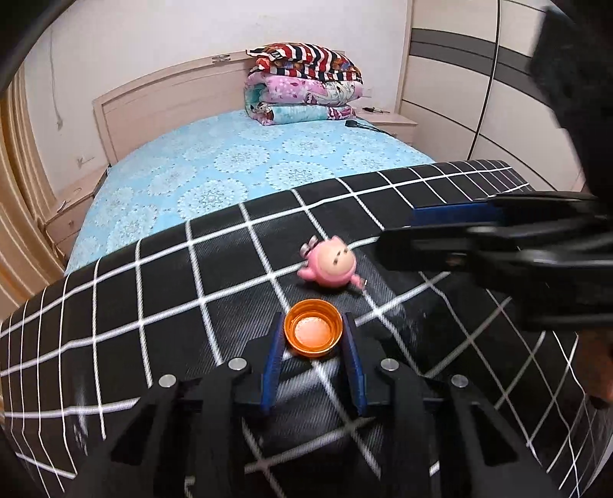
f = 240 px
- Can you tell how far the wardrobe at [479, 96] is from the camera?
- approx. 96.9 cm
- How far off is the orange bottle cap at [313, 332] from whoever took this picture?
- approx. 11.6 cm
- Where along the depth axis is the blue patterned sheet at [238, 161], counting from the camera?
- approx. 76.1 cm
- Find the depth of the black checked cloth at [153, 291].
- approx. 12.7 cm
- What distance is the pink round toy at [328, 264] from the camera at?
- approx. 12.5 cm
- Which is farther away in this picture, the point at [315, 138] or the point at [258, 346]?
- the point at [315, 138]
